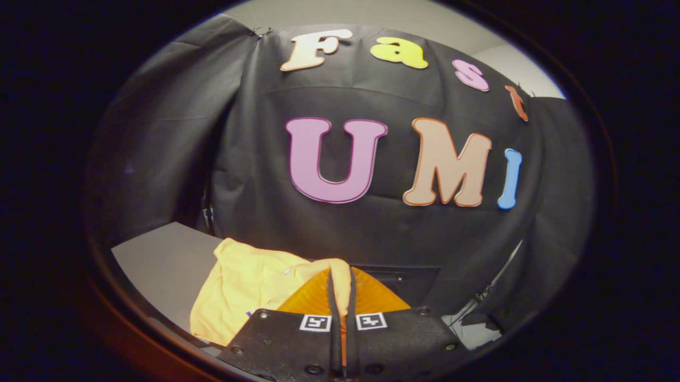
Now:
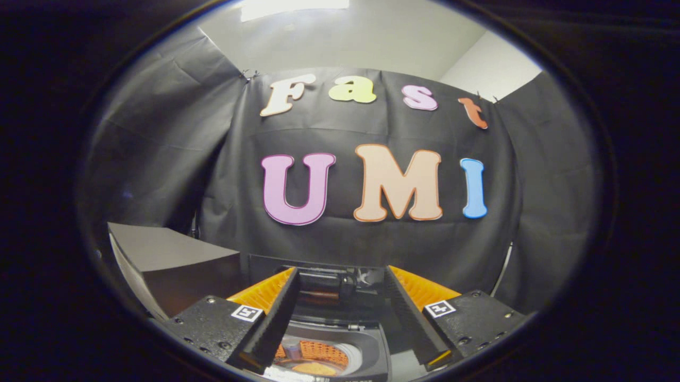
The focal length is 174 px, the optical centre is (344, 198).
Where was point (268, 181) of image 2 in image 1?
[295, 149]
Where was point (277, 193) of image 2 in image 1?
[308, 164]
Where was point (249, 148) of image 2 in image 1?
[268, 108]
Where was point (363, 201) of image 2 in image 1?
[415, 183]
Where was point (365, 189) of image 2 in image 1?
[419, 169]
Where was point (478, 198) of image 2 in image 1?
[512, 190]
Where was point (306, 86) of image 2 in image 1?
[340, 40]
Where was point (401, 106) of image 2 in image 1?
[454, 81]
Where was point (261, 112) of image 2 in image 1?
[282, 67]
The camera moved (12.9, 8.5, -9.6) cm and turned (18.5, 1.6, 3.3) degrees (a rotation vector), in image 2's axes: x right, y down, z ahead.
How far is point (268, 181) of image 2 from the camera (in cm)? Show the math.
Same point in image 1: (295, 149)
Lens distortion: too large to triangulate
Estimated depth ≈ 63.8 cm
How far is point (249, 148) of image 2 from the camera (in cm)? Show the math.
Same point in image 1: (268, 108)
Lens distortion: too large to triangulate
Estimated depth ≈ 67.8 cm
